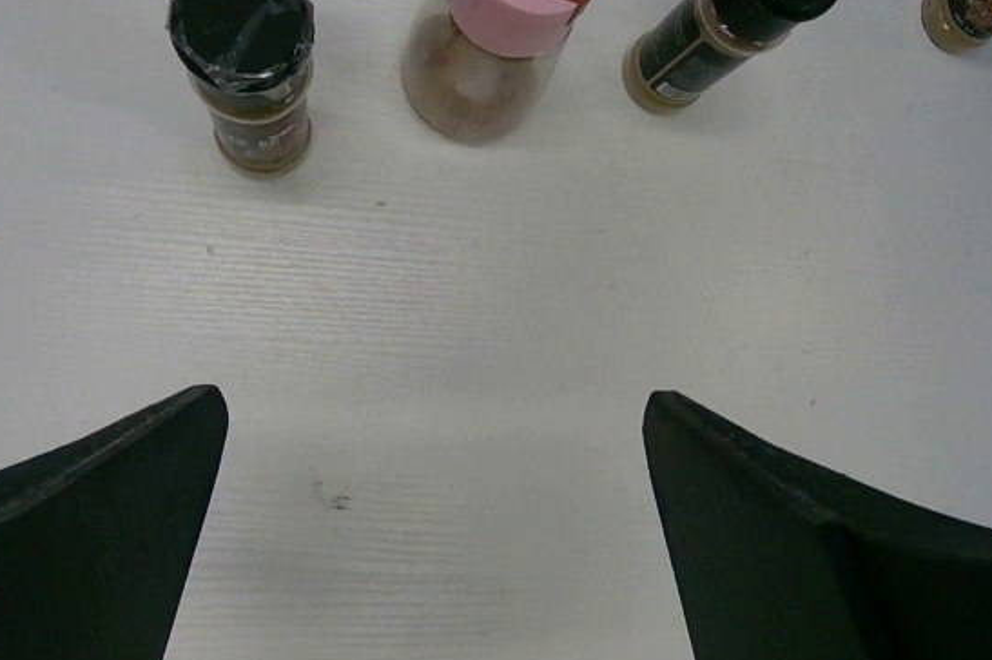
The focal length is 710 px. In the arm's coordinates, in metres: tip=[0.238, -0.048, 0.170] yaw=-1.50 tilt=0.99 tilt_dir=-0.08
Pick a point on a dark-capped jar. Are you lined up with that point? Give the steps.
Dark-capped jar: pixel (245, 66)
Where the gripper would land, going straight down: (367, 394)
Gap right in the image ~ -0.046 m
Gap up in the image ~ 0.093 m
Image right, in the arm's axes = (cos(yaw), sin(yaw)) = (cos(-1.50), sin(-1.50)) = (0.071, -0.997)
Image up, in the arm's axes = (-sin(yaw), cos(yaw)) = (0.997, 0.071)
Move = gap right * image right + gap up * image up = -0.046 * (0.071, -0.997) + 0.093 * (0.997, 0.071) = (0.089, 0.052) m
Target = tip + move = (0.238, -0.048) + (0.089, 0.052) = (0.327, 0.004) m
Length of the move = sqrt(0.089**2 + 0.052**2) = 0.103 m
Lined up (within 0.02 m)? 0.103 >= 0.02, so no
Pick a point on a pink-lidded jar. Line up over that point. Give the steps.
Pink-lidded jar: pixel (505, 2)
Where the gripper would land, going straight down: (367, 394)
Gap right in the image ~ 0.030 m
Gap up in the image ~ 0.120 m
Image right, in the arm's axes = (cos(yaw), sin(yaw)) = (cos(-1.50), sin(-1.50)) = (0.071, -0.997)
Image up, in the arm's axes = (-sin(yaw), cos(yaw)) = (0.997, 0.071)
Move = gap right * image right + gap up * image up = 0.030 * (0.071, -0.997) + 0.120 * (0.997, 0.071) = (0.122, -0.021) m
Target = tip + move = (0.238, -0.048) + (0.122, -0.021) = (0.360, -0.069) m
Length of the move = sqrt(0.122**2 + (-0.021)**2) = 0.124 m
Lined up before moving (within 0.02 m)? 0.124 >= 0.02, so no
